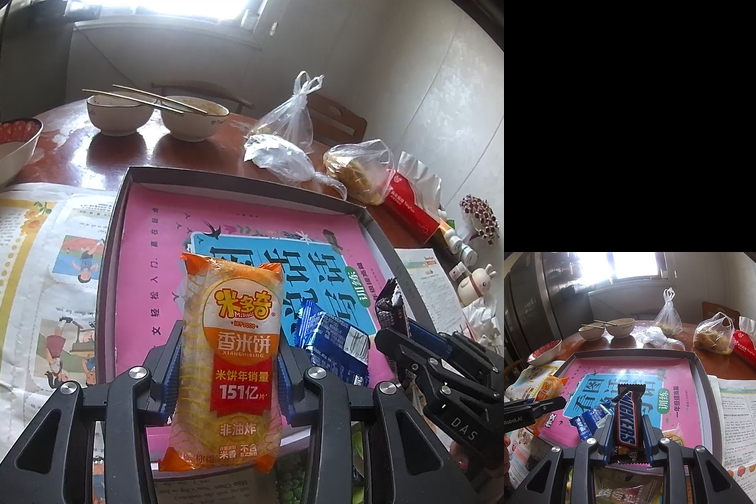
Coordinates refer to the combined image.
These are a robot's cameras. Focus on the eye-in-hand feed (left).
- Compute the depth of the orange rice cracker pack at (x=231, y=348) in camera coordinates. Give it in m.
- Looks like 0.084 m.
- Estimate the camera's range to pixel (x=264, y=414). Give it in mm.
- 80 mm, roughly.
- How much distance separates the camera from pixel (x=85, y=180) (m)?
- Looks like 0.209 m.
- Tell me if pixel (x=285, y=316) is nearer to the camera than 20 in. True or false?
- true
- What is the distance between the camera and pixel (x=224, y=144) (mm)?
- That's 391 mm.
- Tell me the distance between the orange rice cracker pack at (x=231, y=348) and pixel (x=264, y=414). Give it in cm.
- About 3.2 cm.
